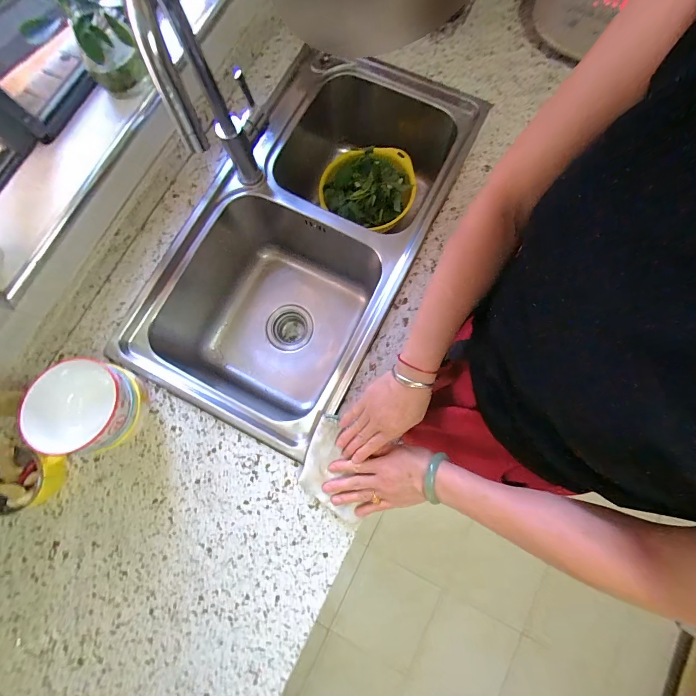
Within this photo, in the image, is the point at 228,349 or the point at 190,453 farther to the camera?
the point at 228,349

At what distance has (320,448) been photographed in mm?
512

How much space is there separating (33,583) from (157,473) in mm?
233

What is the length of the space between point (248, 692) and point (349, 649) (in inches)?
38.16

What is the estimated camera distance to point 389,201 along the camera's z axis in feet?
2.36

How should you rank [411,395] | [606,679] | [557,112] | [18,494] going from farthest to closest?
1. [606,679]
2. [18,494]
3. [411,395]
4. [557,112]

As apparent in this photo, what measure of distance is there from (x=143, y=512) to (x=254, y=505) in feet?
0.57

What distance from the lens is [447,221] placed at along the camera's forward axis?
603mm

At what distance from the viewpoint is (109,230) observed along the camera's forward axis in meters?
0.56

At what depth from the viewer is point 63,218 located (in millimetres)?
513

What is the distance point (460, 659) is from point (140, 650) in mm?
1183

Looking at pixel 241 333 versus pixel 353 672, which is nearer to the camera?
pixel 241 333

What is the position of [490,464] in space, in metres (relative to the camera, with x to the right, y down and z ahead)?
(0.197, 0.161, 0.459)

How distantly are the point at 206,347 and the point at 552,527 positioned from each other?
699 millimetres

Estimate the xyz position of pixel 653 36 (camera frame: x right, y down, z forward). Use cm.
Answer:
(17.4, -17.8, 19.0)

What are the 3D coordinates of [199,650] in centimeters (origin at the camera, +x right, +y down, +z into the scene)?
(-21.4, 43.6, 48.0)

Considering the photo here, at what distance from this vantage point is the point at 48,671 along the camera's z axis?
0.48 m

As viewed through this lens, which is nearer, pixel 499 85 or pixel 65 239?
pixel 65 239

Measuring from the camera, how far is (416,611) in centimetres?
119.2

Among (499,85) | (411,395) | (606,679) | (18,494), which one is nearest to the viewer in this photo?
(411,395)

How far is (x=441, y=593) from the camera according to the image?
1.19m

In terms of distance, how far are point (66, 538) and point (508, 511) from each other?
2.089ft

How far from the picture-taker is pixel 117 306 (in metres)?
0.58
